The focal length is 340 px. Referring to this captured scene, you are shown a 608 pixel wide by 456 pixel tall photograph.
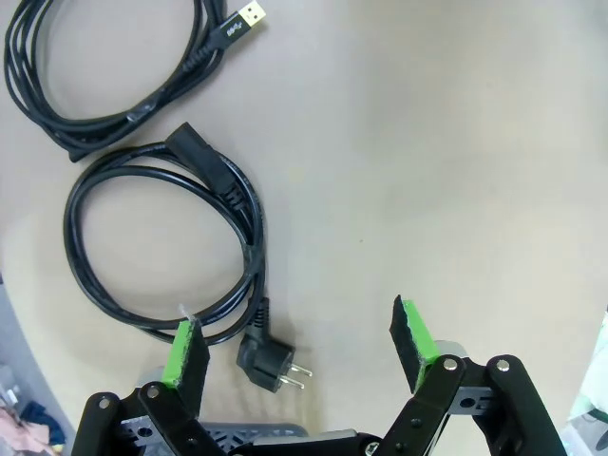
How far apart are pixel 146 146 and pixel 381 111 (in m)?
0.15

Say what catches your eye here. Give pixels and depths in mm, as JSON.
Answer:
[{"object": "angled plug", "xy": [275, 363], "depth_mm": 226}]

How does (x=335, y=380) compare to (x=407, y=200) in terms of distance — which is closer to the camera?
(x=407, y=200)

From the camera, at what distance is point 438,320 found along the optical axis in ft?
0.80

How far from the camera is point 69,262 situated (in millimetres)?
223

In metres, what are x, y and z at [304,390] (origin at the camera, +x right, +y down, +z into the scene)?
(0.000, 0.131, 0.265)

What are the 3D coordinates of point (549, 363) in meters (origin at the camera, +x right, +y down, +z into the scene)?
(0.237, 0.127, 0.257)

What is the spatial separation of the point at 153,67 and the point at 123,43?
0.03 meters

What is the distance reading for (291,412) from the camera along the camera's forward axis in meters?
0.27

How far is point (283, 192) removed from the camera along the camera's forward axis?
218 mm

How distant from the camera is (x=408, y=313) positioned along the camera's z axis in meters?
0.13

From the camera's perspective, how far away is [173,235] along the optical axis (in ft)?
0.75

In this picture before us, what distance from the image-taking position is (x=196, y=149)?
18.0 cm

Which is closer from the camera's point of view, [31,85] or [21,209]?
[31,85]

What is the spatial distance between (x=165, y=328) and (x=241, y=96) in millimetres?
168

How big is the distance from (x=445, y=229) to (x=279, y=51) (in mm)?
159

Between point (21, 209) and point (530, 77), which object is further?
point (21, 209)

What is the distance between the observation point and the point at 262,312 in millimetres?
230
